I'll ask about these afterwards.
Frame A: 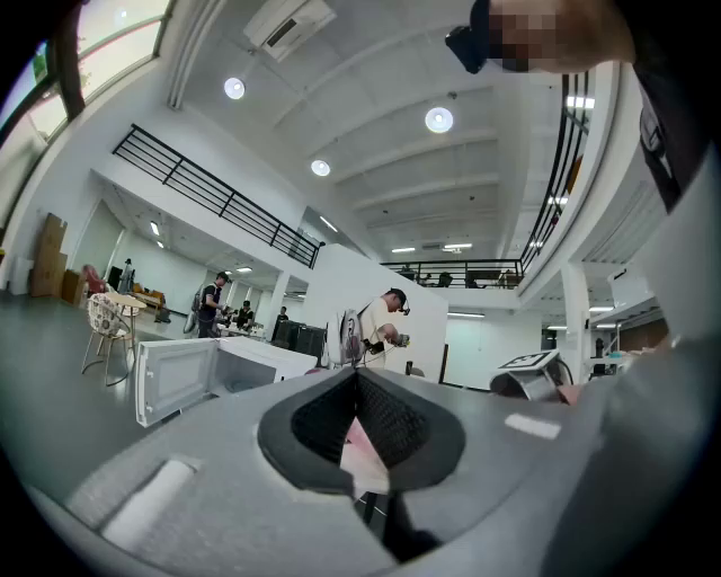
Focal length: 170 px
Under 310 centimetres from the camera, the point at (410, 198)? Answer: no
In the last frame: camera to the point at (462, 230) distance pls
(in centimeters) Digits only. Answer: 556
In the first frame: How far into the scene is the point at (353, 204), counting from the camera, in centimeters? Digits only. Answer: 603
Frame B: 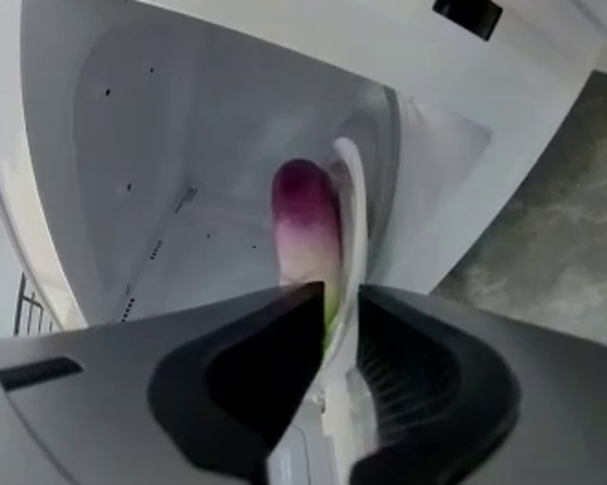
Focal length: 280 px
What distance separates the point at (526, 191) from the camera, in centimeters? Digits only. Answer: 11
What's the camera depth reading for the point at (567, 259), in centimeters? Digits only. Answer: 9
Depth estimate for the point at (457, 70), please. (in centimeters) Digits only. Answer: 7
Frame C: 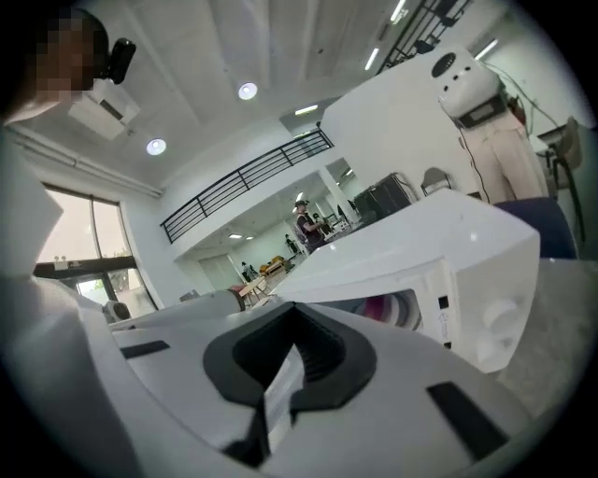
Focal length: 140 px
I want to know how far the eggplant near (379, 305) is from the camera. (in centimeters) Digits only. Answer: 35
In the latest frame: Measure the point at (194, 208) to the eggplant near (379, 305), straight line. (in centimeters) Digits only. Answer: 469
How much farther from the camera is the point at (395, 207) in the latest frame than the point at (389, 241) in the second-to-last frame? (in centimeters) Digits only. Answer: 240
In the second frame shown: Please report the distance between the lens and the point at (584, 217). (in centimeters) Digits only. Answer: 8
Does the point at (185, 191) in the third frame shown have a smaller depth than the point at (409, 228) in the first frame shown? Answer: yes
